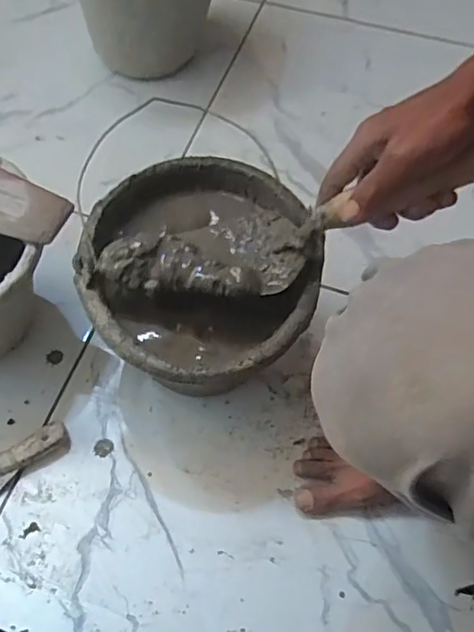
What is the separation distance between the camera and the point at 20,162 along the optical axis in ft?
2.62

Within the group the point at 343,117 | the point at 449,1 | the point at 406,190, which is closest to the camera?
the point at 406,190

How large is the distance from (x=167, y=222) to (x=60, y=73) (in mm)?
517

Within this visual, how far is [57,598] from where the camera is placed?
18.67 inches

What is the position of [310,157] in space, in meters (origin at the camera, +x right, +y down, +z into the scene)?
(0.097, -0.209, 0.828)

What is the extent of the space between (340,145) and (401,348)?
2.260 feet

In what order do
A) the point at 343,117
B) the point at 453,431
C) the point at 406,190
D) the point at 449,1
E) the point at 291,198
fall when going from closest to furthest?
the point at 453,431, the point at 406,190, the point at 291,198, the point at 343,117, the point at 449,1

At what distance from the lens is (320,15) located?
1.00 metres

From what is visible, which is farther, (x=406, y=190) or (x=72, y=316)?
(x=72, y=316)

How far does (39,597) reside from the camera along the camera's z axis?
0.47 meters

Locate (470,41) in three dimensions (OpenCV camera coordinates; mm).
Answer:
(349, -400, 968)

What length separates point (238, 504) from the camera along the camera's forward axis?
54.1cm

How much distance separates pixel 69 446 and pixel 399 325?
1.484 feet

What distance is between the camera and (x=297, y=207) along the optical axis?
56.0 centimetres

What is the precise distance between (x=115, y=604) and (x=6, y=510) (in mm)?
155

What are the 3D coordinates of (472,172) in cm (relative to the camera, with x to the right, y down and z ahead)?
(17.3, -9.8, 45.0)

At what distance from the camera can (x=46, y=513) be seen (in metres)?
0.52

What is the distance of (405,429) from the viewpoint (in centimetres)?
20.5

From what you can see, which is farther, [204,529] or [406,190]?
[204,529]

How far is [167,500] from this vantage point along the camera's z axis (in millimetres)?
537

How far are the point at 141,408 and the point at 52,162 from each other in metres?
0.42

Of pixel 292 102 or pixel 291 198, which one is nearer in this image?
pixel 291 198

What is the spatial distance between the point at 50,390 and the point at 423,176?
0.43 meters
